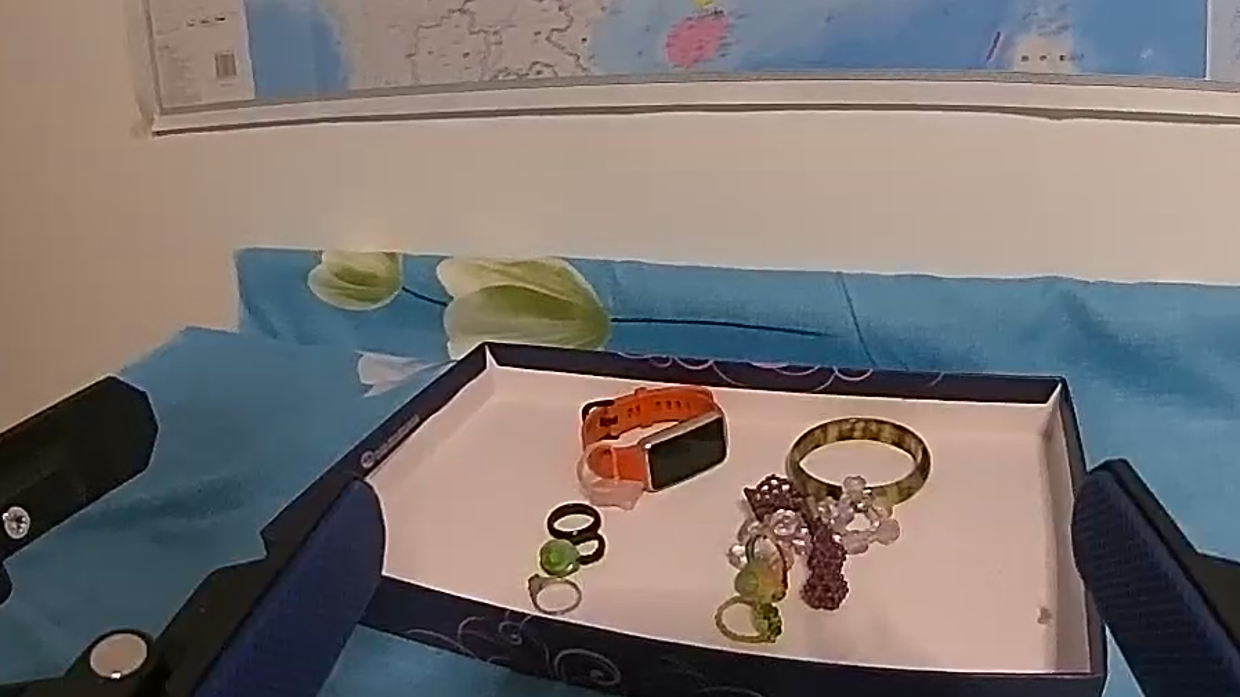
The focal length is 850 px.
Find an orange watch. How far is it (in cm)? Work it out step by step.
Position in the image: (683, 448)
Edges: (579, 462), (723, 421)
Apparent size = sqrt((723 - 579)**2 + (462 - 421)**2) = 150 px
Real size ~ 6.6 cm
Distance = focal length * real size / apparent size = 850 * 6.6 / 150 = 37.4 cm
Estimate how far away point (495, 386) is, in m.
0.441
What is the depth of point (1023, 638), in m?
0.253
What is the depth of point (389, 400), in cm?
43.8
